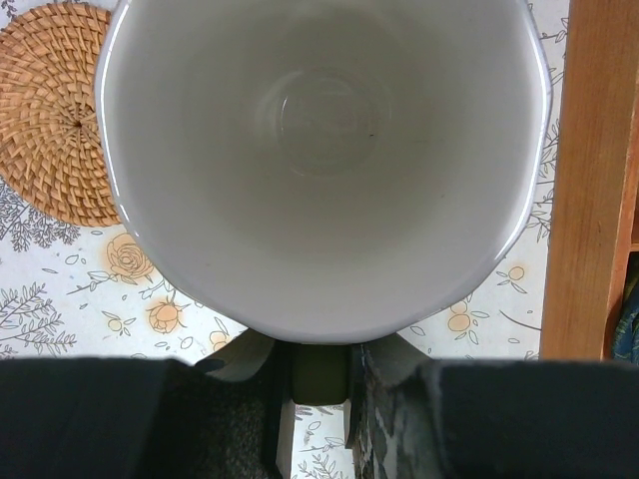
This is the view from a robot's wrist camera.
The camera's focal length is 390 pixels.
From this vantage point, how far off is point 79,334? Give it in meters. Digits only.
0.227
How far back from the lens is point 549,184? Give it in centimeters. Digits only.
20.8
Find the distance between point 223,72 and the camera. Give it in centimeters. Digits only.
8.3
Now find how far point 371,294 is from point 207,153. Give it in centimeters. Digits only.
4.8
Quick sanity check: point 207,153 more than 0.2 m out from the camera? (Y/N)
N
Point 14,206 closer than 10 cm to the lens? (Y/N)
N
